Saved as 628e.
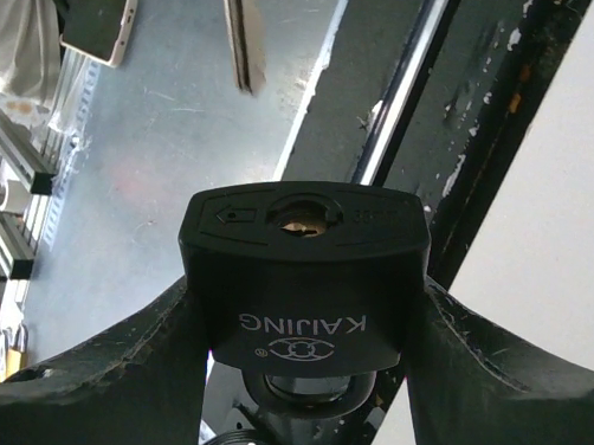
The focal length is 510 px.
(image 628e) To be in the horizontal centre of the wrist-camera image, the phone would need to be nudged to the right.
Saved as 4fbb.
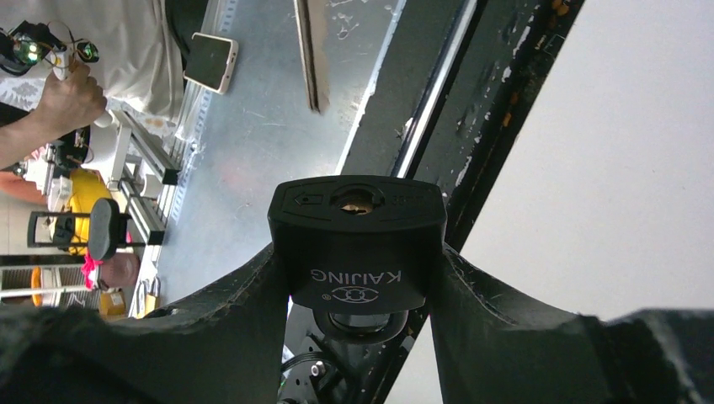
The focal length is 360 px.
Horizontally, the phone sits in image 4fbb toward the left.
